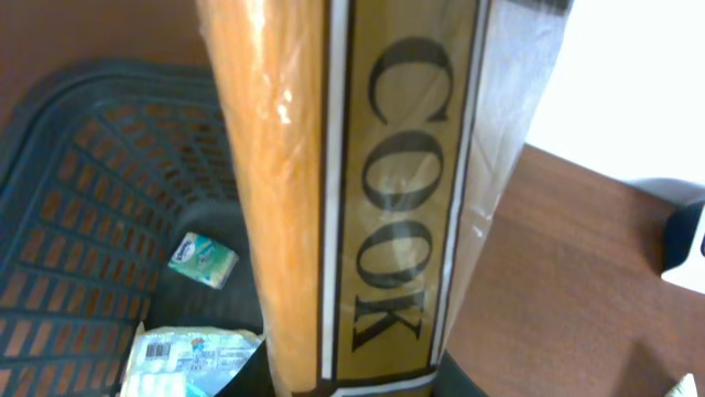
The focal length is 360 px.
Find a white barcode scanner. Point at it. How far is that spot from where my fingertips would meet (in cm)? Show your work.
Where the fingertips would meet: pixel (350, 326), depth ≈ 9.5 cm
White barcode scanner: pixel (684, 233), depth ≈ 53.0 cm
Ahead = object depth - fingertip depth = 53.0 - 9.5 = 43.5 cm
Right of the fingertips ≈ 49.6 cm
Down from the fingertips ≈ 1.7 cm
Straight-line distance = √(ahead² + right² + down²) = √(43.5² + 49.6² + 1.7²) = 66.0 cm
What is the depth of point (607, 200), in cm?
60.6
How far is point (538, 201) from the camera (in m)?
0.599
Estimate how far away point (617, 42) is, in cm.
42.8
